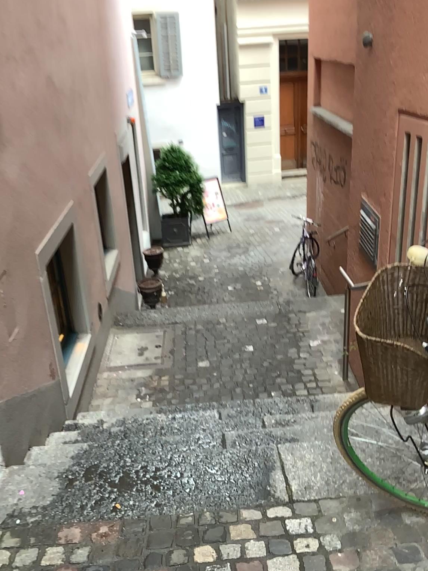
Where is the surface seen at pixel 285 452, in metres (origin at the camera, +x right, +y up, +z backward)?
(0.34, -0.78, -2.79)

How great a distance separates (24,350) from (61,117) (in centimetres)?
205

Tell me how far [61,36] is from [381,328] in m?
3.71

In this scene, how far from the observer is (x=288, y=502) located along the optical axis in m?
2.40

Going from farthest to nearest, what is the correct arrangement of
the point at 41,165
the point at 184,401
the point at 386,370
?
the point at 184,401
the point at 41,165
the point at 386,370

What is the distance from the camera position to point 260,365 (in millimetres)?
4988

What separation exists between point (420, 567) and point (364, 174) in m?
2.89

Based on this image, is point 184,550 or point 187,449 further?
point 187,449

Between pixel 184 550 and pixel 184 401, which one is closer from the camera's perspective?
pixel 184 550

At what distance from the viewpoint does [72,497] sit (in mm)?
2531

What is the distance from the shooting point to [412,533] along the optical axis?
2179 mm

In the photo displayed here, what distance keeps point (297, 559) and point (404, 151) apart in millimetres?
2247

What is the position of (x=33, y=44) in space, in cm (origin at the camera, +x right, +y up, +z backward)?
(-112, 148, -373)

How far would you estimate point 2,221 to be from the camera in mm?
2952

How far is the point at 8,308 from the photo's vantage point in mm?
2951

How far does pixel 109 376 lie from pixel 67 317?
68 centimetres

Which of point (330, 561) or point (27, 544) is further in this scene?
point (27, 544)

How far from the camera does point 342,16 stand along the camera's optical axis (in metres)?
4.11

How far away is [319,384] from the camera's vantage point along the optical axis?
455 centimetres

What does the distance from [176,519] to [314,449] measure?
0.81 m

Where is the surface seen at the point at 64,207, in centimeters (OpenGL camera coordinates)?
(-109, 56, -438)

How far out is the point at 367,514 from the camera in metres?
2.30

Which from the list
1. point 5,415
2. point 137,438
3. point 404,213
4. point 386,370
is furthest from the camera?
point 404,213
